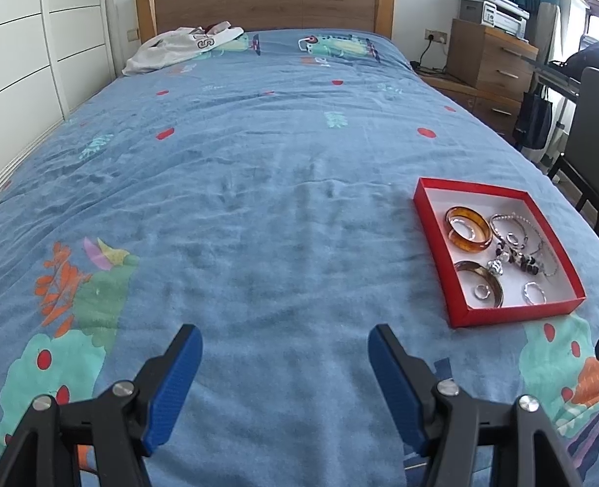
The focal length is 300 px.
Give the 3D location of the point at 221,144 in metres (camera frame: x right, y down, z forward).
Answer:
(-0.134, -0.171, 0.488)

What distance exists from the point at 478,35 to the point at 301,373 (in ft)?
6.531

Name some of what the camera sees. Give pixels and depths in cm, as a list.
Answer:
- wooden headboard (265, 0): 132.5 cm
- bed (240, 192): 39.5 cm
- white garment (178, 47): 114.8 cm

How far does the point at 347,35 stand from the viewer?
125.5 centimetres

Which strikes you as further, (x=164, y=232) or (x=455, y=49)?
(x=455, y=49)

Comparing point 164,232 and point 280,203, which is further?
point 280,203

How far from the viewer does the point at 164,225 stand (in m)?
0.350

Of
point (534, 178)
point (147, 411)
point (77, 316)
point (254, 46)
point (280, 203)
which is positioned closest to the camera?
point (147, 411)

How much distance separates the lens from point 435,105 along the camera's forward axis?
768mm

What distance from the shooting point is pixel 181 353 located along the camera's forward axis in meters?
0.092

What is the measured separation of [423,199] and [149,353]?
1.167ft

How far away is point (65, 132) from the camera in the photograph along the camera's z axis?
2.131 feet

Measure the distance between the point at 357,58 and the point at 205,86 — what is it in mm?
768

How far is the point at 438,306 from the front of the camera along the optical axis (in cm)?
27.8

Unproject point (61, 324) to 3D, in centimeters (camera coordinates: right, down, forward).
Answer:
(-26.3, 8.9, 24.8)

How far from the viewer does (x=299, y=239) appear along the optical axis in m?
0.339

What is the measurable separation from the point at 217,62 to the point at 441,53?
1.535 metres

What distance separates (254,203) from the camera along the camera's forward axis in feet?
1.253
